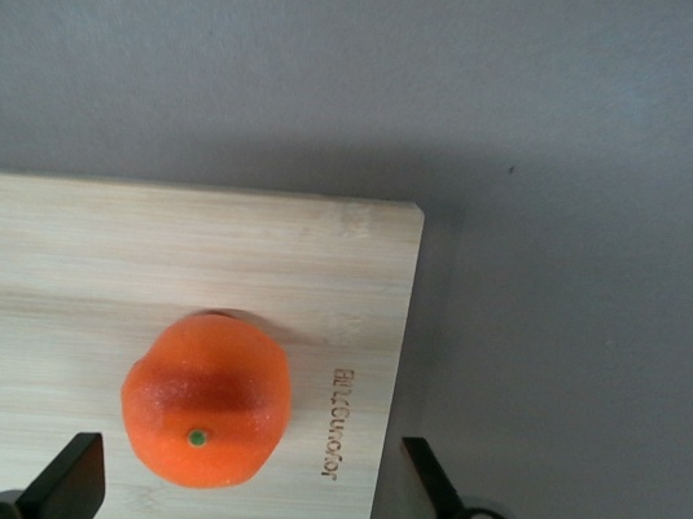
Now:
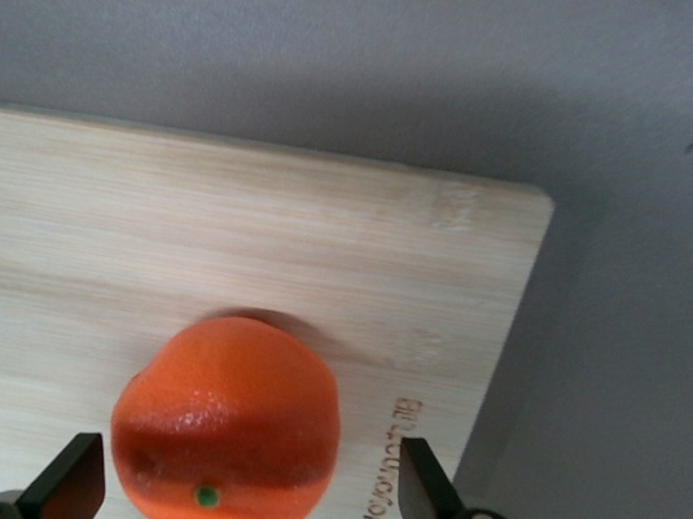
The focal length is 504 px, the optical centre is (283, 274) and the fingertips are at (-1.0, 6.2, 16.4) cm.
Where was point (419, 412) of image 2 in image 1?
[352, 379]
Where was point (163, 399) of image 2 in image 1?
[161, 370]
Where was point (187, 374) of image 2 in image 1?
[176, 354]
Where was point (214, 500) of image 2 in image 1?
[202, 440]
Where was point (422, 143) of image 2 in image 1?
[331, 178]
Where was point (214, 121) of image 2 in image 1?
[181, 173]
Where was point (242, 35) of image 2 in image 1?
[197, 113]
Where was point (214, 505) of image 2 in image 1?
[203, 444]
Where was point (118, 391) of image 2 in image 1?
[118, 384]
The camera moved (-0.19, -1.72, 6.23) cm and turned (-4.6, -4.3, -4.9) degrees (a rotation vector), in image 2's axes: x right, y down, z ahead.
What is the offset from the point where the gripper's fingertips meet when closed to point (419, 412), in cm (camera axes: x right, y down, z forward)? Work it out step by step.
Same point in image 1: (352, 379)
Lens distortion: small
Without the rotation = (352, 379) rotated by (4.6, 4.3, 4.9) degrees = (382, 346)
Parallax in y = 346 - 412 = -66 px
Pixels from centre = 346 - 274 = 72 px
Depth = (focal length * move down - pixels from centre * move ahead) / parallax = (504 * (-1.72) - 72 * 6.23) / (-66) = (-866.88 - 448.56) / (-66) = -1315.44 / (-66) = 19.9 cm
Right of the camera = (x - centre x) * depth / focal length = (419 - 283) * 19.9 / 504 = 5.4 cm
Down from the camera = (y - centre y) * depth / focal length = (412 - 274) * 19.9 / 504 = 5.4 cm
Offset = (right, down, depth) - fingertips = (5.4, 5.4, 19.9) - (-1.0, 6.2, 16.4) = (6.4, -0.8, 3.5) cm
Between the fingers? no
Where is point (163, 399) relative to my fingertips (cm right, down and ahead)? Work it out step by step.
Same point in image 1: (161, 370)
Lens distortion: small
Without the rotation = (161, 370) rotated by (4.6, 4.3, 4.9) degrees = (196, 319)
Parallax in y = 319 - 399 = -80 px
Pixels from centre = 319 - 274 = 45 px
Depth = (focal length * move down - pixels from centre * move ahead) / parallax = (504 * (-1.72) - 45 * 6.23) / (-80) = (-866.88 - 280.35) / (-80) = -1147.23 / (-80) = 14.3 cm
Right of the camera = (x - centre x) * depth / focal length = (163 - 283) * 14.3 / 504 = -3.4 cm
Down from the camera = (y - centre y) * depth / focal length = (399 - 274) * 14.3 / 504 = 3.5 cm
Offset = (right, down, depth) - fingertips = (-3.4, 3.5, 14.3) - (-1.0, 6.2, 16.4) = (-2.4, -2.7, -2.1) cm
Between the fingers? no
